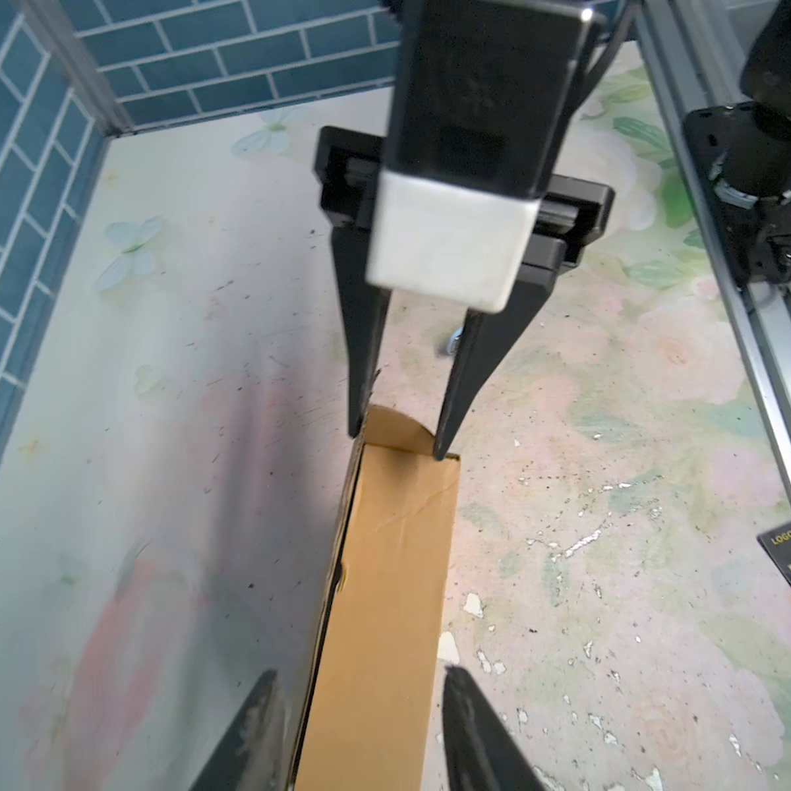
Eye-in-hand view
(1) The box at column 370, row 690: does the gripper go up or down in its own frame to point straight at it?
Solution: Down
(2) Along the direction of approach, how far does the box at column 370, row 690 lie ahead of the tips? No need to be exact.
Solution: 5 cm
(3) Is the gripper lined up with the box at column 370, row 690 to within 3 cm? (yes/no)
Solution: No
